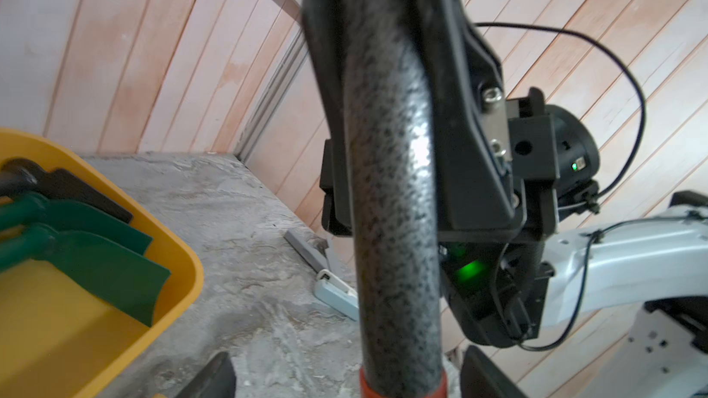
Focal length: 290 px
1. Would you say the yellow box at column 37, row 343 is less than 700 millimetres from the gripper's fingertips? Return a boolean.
True
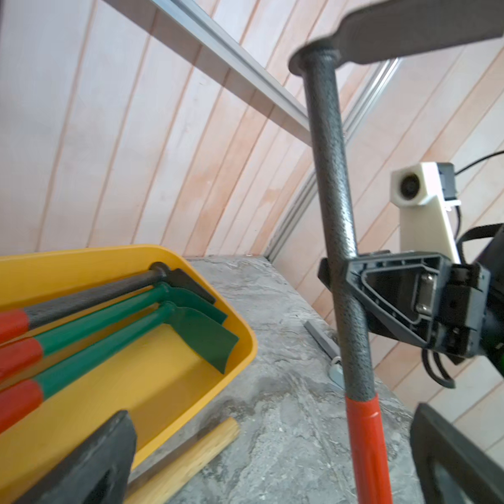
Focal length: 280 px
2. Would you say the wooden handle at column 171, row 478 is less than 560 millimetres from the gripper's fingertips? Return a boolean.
True
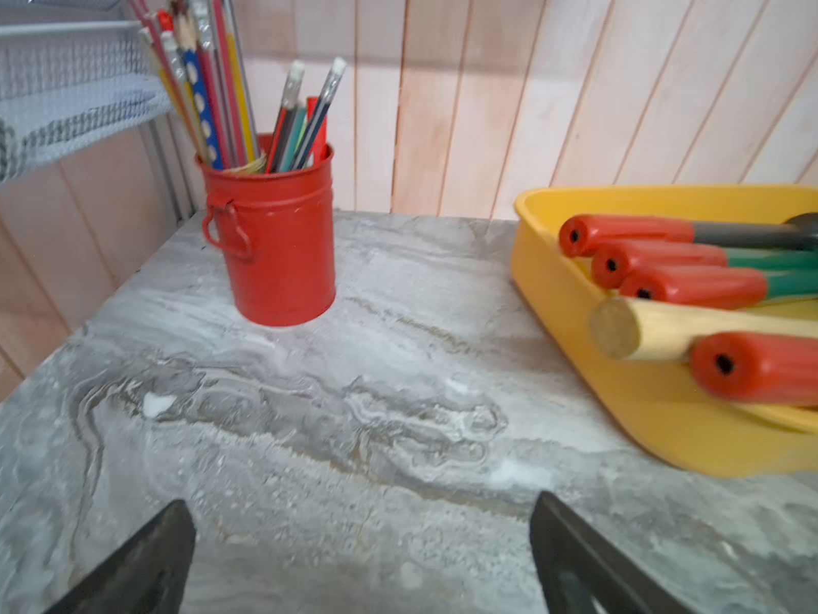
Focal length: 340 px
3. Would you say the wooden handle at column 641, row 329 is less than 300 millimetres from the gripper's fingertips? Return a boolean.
True
